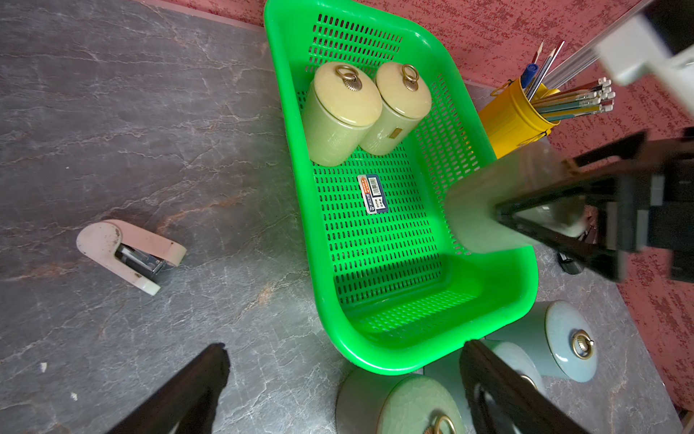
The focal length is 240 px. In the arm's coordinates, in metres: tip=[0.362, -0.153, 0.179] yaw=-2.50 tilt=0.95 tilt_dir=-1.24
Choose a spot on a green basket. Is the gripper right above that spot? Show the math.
Green basket: at (408, 296)
Spot straight below the gripper: (275, 339)
Offset right in the picture ≈ 0.159 m
Offset up in the picture ≈ 0.045 m
Picture right, in the arm's axes = (cos(yaw), sin(yaw)) = (cos(-2.50), sin(-2.50)) = (-0.801, -0.598)
Picture up, in the arm's axes = (-sin(yaw), cos(yaw)) = (0.598, -0.801)
Move = offset right × picture right + offset up × picture up = 0.159 × (-0.801, -0.598) + 0.045 × (0.598, -0.801) = (-0.100, -0.131) m
Goal = tip + move = (0.362, -0.153) + (-0.100, -0.131) = (0.262, -0.284) m
Length of the move = √((-0.100)² + (-0.131)²) = 0.165 m
Lined up (within 0.02 m)? 0.165 ≥ 0.02, so no
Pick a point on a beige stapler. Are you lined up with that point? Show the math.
Beige stapler: at (131, 250)
Spot straight below the gripper: (275, 339)
Offset right in the picture ≈ -0.127 m
Offset up in the picture ≈ 0.064 m
Picture right, in the arm's axes = (cos(yaw), sin(yaw)) = (cos(-2.50), sin(-2.50)) = (-0.801, -0.598)
Picture up, in the arm's axes = (-sin(yaw), cos(yaw)) = (0.598, -0.801)
Move = offset right × picture right + offset up × picture up = -0.127 × (-0.801, -0.598) + 0.064 × (0.598, -0.801) = (0.140, 0.025) m
Goal = tip + move = (0.362, -0.153) + (0.140, 0.025) = (0.502, -0.128) m
Length of the move = √(0.140² + 0.025²) = 0.142 m
Lined up (within 0.02 m)? 0.142 ≥ 0.02, so no
